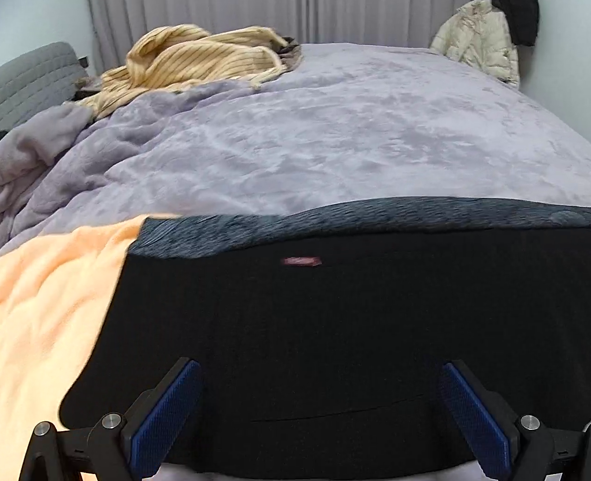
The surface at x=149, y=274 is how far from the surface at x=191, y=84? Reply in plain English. The direct distance between the surface at x=191, y=84 and the surface at x=149, y=274 works out to 61.9 cm.
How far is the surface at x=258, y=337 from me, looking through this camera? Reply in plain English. Relative to the camera, the surface at x=258, y=337 sits at a depth of 15.8 cm.
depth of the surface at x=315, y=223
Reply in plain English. From the look of it, the surface at x=315, y=223 is 20.7 cm from the camera.
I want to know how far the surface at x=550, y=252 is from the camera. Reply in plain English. The range from the camera to the surface at x=550, y=252 is 18.3 cm.
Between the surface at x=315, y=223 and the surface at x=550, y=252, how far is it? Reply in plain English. The estimated distance from the surface at x=315, y=223 to the surface at x=550, y=252 is 21.5 cm.
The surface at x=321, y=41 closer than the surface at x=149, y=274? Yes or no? No
